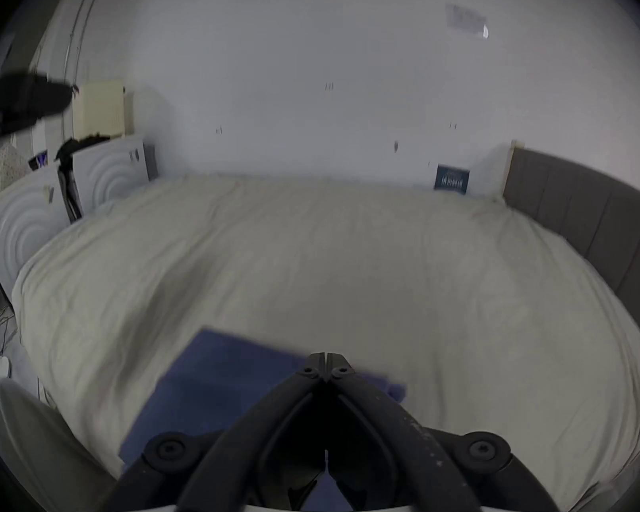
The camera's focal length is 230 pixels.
Verify: the surface at (222, 224) has smaller depth from the camera than the surface at (466, 107). (Y/N) Answer: Y
Verify: the surface at (366, 170) has smaller depth from the camera than the surface at (438, 327). (Y/N) Answer: N
Verify: the surface at (393, 144) has smaller depth from the camera than the surface at (199, 313). (Y/N) Answer: N
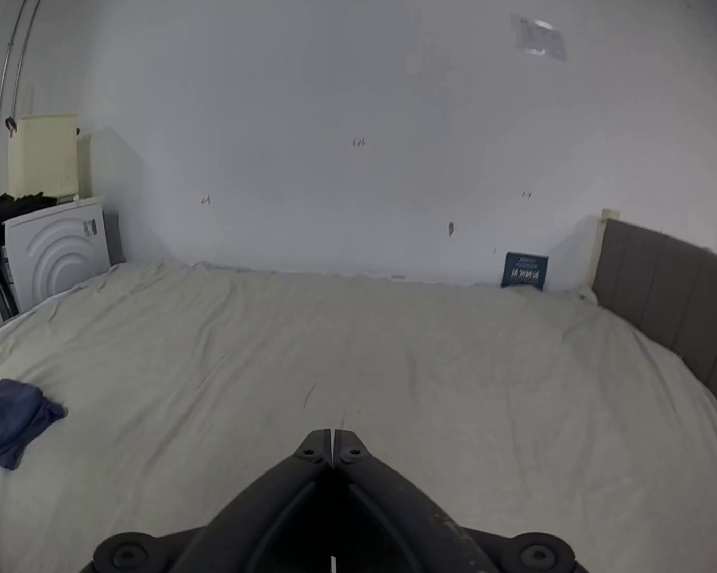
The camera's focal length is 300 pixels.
Verify: the surface at (133, 266) has smaller depth from the camera than the surface at (526, 363). (Y/N) Answer: N
Verify: the surface at (512, 365) has smaller depth from the camera than the surface at (269, 147). (Y/N) Answer: Y
Verify: the surface at (205, 74) has smaller depth from the camera than the surface at (512, 378). (Y/N) Answer: N
